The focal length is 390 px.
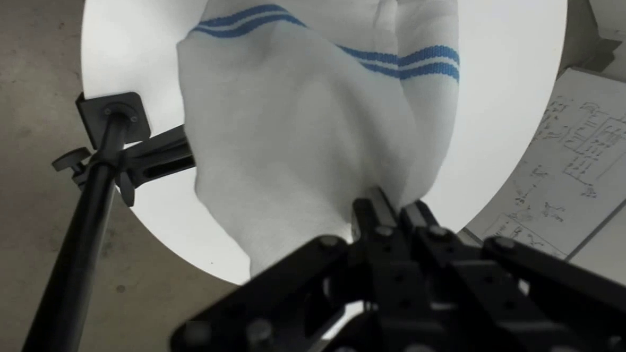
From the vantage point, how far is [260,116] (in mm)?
196

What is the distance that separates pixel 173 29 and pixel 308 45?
0.461m

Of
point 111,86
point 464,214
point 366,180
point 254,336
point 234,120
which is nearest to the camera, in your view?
point 254,336

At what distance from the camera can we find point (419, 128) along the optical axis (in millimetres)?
170

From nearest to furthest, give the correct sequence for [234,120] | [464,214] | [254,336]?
[254,336] → [234,120] → [464,214]

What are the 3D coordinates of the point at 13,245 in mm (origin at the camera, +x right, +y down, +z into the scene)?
(-1026, 237, 1346)

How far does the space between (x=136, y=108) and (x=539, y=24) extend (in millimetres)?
733

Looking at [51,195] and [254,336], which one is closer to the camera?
[254,336]

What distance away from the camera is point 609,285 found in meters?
0.103

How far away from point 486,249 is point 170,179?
2.005 ft

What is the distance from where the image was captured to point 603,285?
0.103m

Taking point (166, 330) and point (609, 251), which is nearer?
point (609, 251)

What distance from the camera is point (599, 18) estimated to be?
1.613 meters

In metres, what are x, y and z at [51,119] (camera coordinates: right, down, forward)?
(-0.812, -0.175, 1.217)

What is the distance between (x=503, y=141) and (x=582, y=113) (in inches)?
41.88

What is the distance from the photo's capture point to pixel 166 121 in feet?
2.052

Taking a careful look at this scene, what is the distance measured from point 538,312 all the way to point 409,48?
126 millimetres

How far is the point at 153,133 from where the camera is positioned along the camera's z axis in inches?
24.75

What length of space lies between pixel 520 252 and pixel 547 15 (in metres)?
0.786

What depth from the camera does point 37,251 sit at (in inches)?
54.67

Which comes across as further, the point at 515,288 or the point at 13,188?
the point at 13,188

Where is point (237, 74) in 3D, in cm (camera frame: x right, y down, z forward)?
(-3.8, -5.2, 19.6)

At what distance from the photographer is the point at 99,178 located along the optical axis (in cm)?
39.0
